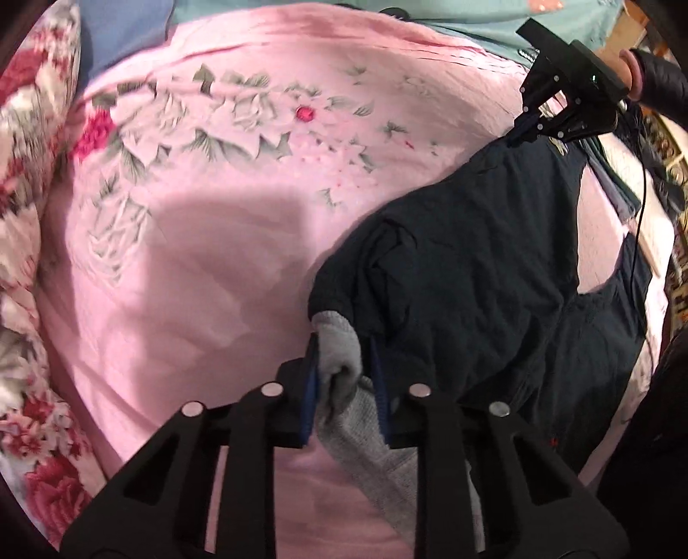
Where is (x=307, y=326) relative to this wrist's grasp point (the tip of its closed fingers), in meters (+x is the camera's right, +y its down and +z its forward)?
(-0.019, -0.007, 0.007)

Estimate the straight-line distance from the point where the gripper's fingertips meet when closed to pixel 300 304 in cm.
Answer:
3.1

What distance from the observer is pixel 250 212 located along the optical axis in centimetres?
14.8

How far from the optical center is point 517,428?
0.051 metres

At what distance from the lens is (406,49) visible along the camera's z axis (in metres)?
0.261

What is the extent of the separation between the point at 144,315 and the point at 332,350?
4.17 inches

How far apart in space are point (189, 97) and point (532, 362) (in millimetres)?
343

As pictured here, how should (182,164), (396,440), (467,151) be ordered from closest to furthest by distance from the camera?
(396,440)
(182,164)
(467,151)

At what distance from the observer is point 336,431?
11.0cm

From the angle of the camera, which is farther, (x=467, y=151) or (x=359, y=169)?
(x=467, y=151)

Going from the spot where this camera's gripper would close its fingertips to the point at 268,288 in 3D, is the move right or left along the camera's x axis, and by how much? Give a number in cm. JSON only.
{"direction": "left", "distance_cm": 4.0}

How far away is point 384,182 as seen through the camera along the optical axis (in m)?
0.179

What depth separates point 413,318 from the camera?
145mm

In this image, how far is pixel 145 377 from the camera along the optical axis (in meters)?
0.106

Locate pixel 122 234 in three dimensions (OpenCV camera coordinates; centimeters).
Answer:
(-13.9, -2.4, 12.2)

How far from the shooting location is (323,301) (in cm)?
12.9

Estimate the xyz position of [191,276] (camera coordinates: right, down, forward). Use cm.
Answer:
(-8.3, 0.2, 12.9)

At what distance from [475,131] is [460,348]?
23.7cm

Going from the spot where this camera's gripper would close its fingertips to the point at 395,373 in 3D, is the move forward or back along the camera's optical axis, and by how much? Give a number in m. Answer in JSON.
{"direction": "back", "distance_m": 0.045}

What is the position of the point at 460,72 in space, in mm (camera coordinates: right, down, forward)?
(176, -305, 286)

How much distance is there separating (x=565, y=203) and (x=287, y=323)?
36.6 cm

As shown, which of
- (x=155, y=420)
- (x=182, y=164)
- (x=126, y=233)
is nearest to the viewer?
(x=155, y=420)

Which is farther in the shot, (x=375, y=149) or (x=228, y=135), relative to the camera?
(x=375, y=149)

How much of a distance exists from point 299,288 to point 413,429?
0.098 meters

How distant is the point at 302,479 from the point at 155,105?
0.966ft

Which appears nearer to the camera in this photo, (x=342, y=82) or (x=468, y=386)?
(x=468, y=386)

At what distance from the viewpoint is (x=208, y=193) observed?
14.4 centimetres
